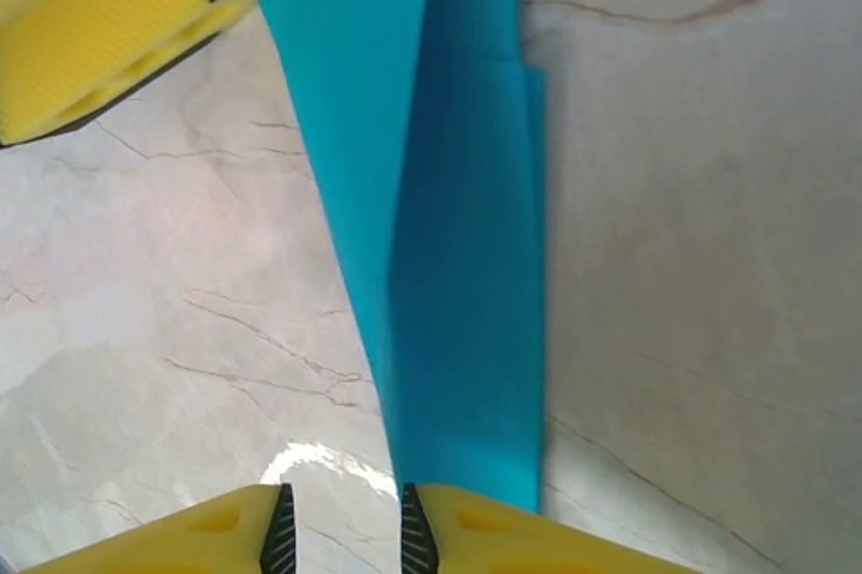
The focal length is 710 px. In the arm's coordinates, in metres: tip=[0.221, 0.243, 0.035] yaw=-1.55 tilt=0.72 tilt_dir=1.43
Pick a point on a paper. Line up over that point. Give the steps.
Paper: pixel (461, 305)
Spot straight below the gripper: (451, 434)
Error right in the image ≈ 0.001 m
Error up in the image ≈ 0.023 m
Image right, in the arm's axes = (cos(yaw), sin(yaw)) = (cos(-1.55), sin(-1.55)) = (0.021, -1.000)
Image up, in the arm's axes = (-sin(yaw), cos(yaw)) = (1.000, 0.021)
Move = error right × image right + error up × image up = 0.001 × (0.021, -1.000) + 0.023 × (1.000, 0.021) = (0.023, -0.001) m
Target = tip + move = (0.221, 0.243) + (0.023, -0.001) = (0.244, 0.242) m
Length of the move = √(0.023² + (-0.001)²) = 0.023 m
Lined up before the move (within 0.02 m)? 0.023 ≥ 0.02, so no
